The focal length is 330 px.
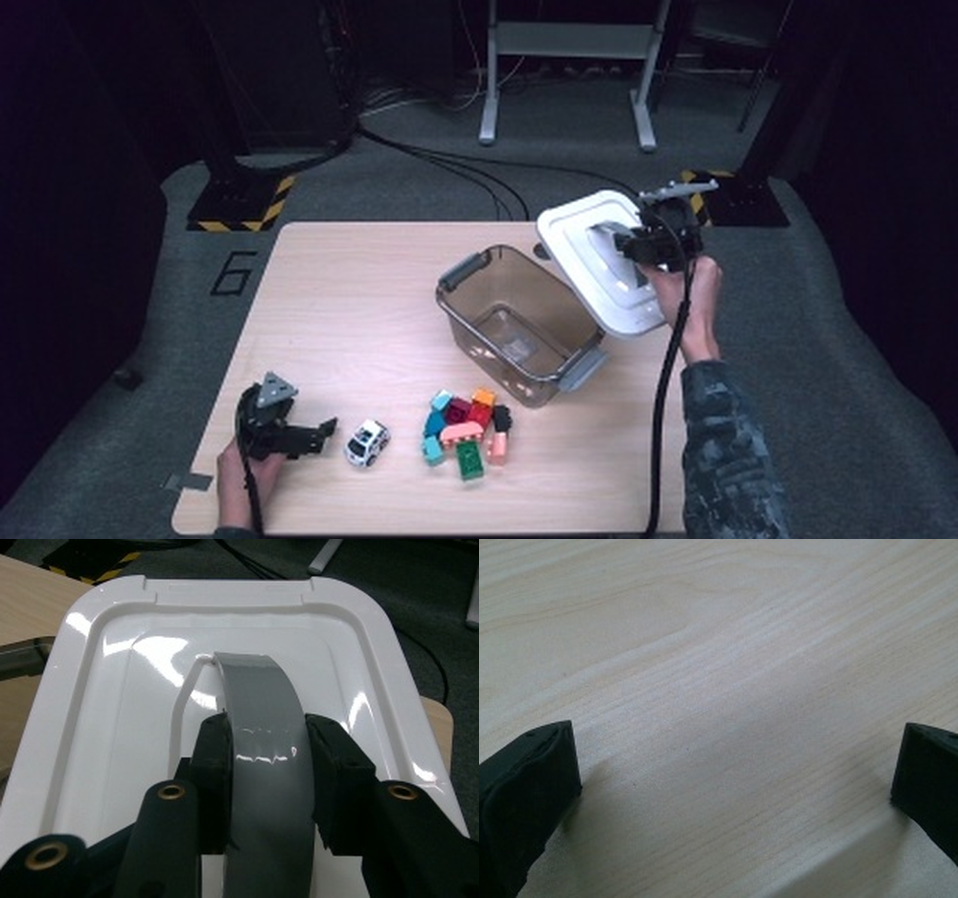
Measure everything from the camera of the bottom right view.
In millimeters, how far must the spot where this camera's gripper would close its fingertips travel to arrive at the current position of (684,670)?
31

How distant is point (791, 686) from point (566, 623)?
3.54 inches

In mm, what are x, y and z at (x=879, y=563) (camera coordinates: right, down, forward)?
(70, -68, 144)

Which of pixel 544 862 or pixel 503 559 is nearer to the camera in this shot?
pixel 544 862

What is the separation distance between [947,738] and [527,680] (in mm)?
128

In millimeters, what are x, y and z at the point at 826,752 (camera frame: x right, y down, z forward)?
(35, 11, 107)

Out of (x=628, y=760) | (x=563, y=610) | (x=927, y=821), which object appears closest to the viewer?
(x=927, y=821)

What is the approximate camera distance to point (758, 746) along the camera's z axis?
0.352ft

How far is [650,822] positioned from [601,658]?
0.063 meters

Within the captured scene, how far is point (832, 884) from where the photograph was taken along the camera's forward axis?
0.092 m

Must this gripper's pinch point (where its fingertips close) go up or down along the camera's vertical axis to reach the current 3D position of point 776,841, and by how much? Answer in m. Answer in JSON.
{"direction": "down", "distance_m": 0.029}

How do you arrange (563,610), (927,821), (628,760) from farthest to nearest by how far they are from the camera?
1. (563,610)
2. (628,760)
3. (927,821)

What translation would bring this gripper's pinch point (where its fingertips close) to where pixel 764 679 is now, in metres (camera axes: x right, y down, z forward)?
(0.011, -0.022, 0.004)

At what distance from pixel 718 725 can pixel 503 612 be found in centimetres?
9.9

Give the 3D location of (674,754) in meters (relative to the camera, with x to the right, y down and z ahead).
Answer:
(-0.014, 0.011, 0.105)

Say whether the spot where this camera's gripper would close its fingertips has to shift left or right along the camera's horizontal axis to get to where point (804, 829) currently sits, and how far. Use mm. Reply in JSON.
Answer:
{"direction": "right", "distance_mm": 20}

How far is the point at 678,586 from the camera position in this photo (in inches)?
5.30

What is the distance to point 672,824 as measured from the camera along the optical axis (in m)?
0.096

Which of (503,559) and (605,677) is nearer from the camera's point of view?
(605,677)

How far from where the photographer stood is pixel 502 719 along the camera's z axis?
0.353ft

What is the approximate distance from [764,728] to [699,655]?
1.44 inches

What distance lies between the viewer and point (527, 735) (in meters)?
0.076

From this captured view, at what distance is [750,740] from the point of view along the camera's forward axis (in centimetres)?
10.8

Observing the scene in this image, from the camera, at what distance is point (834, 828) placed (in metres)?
0.098

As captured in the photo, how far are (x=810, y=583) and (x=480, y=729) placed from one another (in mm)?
137

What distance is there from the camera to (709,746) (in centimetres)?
10.7

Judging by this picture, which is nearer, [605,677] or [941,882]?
[941,882]
